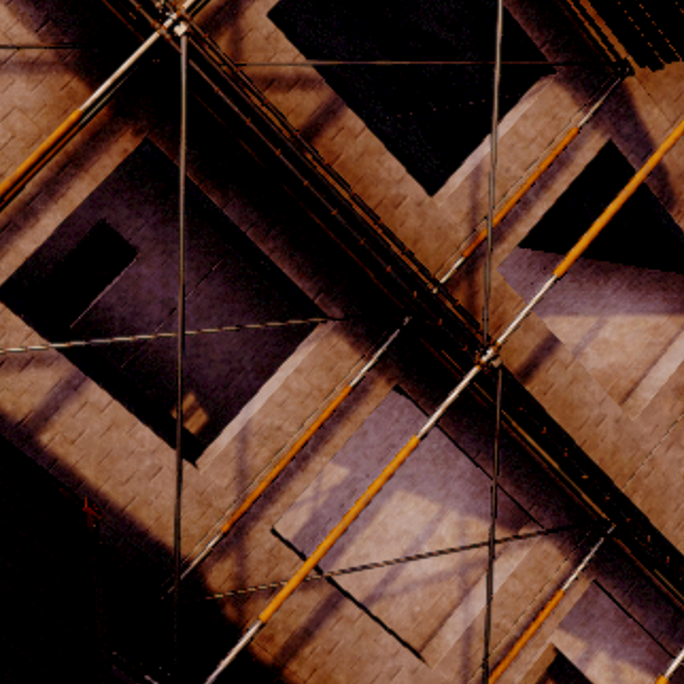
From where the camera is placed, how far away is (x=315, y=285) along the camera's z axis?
7574 mm

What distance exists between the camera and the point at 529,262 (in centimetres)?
1425

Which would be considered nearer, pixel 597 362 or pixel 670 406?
pixel 670 406

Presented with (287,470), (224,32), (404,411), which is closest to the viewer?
(224,32)

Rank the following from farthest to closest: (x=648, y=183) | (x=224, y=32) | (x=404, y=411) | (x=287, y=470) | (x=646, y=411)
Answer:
(x=404, y=411) > (x=646, y=411) > (x=648, y=183) > (x=287, y=470) > (x=224, y=32)

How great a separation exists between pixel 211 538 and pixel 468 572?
13.8ft

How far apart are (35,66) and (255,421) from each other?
14.4 feet

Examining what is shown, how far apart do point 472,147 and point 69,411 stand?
8645mm

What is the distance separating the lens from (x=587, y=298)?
40.8ft

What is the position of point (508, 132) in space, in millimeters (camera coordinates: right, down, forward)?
(1923, -2503, 8060)

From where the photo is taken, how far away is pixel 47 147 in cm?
460

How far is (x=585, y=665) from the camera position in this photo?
1319 centimetres

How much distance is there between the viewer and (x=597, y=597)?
1378 centimetres

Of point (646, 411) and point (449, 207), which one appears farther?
point (646, 411)

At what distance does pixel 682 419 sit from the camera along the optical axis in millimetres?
10018

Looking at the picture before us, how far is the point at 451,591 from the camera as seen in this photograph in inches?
411

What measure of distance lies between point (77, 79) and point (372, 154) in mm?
3270

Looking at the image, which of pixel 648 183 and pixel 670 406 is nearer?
pixel 648 183

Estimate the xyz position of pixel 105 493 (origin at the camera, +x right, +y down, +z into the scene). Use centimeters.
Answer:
(-252, 155, 722)

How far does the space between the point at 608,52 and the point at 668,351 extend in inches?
162

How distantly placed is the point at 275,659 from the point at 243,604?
0.81m

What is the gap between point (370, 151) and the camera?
7450 millimetres

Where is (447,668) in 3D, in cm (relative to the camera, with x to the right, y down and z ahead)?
(118, 387, 943)
